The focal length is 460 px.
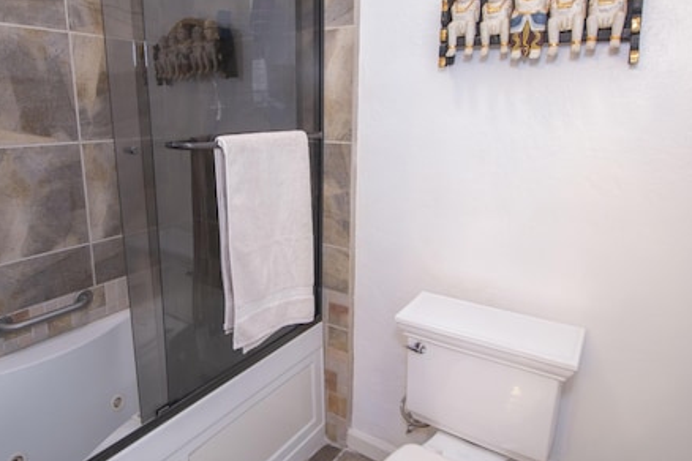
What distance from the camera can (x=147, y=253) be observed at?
1.28 metres

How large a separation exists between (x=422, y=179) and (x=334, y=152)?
0.34 m

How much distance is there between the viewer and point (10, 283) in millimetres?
1321

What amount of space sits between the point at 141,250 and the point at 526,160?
1156mm

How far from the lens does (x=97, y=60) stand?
1421 mm

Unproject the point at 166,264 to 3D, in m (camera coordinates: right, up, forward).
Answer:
(-0.52, -0.10, 1.28)

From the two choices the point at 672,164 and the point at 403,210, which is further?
the point at 403,210

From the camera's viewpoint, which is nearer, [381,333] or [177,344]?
[177,344]

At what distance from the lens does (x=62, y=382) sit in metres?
1.45

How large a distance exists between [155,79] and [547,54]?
3.45ft

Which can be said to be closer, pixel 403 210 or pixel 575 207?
pixel 575 207

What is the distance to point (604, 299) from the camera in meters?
1.38

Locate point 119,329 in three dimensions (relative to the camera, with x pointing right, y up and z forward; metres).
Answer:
(-0.83, -0.36, 1.60)

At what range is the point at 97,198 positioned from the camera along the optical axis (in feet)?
4.94

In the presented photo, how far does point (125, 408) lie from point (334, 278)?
2.88 feet

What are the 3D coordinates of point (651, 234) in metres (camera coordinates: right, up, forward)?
(0.78, -0.01, 1.28)

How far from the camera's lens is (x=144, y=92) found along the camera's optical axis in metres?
1.16

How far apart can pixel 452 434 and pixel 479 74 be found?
109cm

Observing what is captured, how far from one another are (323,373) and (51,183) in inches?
49.4

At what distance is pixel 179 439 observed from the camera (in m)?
1.29

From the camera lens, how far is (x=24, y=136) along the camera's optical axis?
128 centimetres
